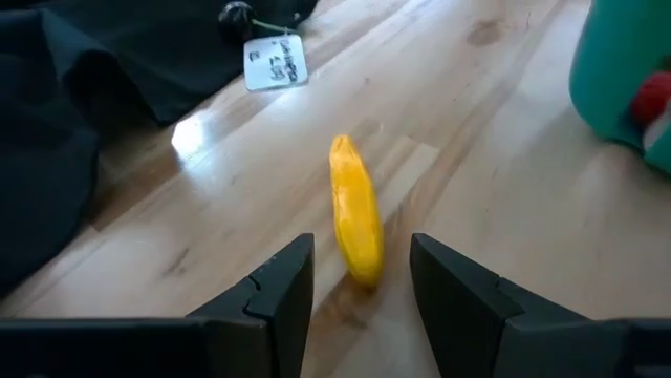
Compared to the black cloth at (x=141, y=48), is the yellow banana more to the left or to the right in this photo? right
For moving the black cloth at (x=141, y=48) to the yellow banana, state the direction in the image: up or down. down
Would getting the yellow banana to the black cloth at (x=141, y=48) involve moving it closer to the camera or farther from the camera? farther
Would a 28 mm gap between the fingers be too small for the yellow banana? no
